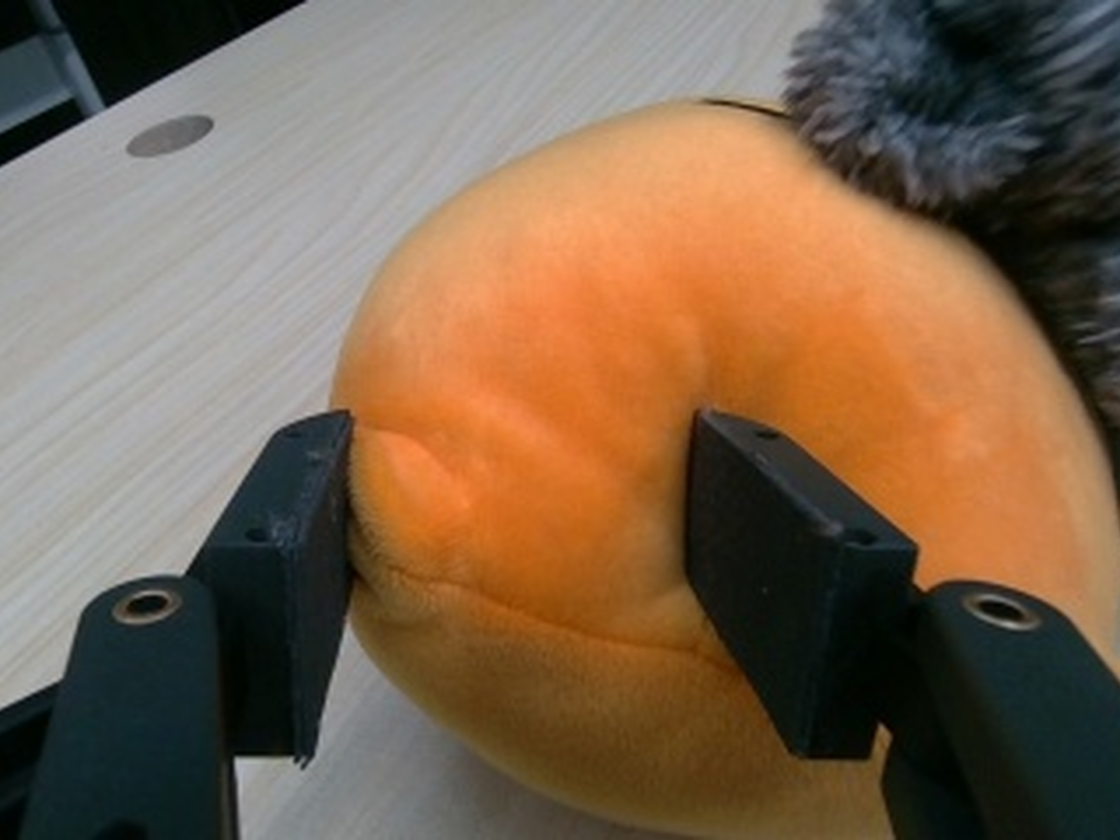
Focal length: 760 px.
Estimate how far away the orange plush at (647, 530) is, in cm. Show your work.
Real size ≈ 9.0 cm
Opposite edges: (420, 703), (992, 269)
Apparent size = √((992 - 420)² + (703 - 269)²) = 718 px
Depth = focal length · real size / apparent size = 760 · 9.0 / 718 = 9.5 cm
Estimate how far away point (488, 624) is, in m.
0.094
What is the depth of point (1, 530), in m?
0.224
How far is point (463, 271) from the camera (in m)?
0.098
